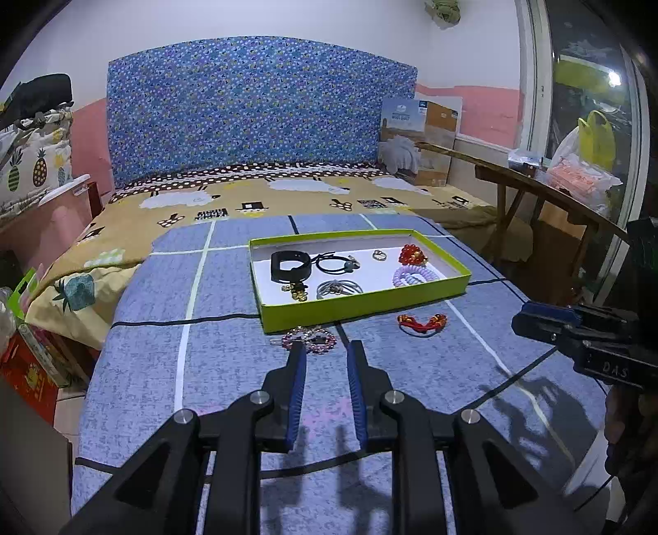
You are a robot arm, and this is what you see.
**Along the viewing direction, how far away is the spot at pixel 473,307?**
11.7in

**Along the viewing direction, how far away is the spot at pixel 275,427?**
2.5in

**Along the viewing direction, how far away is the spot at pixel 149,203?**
30.6in

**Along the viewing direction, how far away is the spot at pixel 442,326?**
10.2in

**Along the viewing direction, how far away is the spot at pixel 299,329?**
9.5in

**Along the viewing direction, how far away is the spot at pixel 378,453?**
5.7in

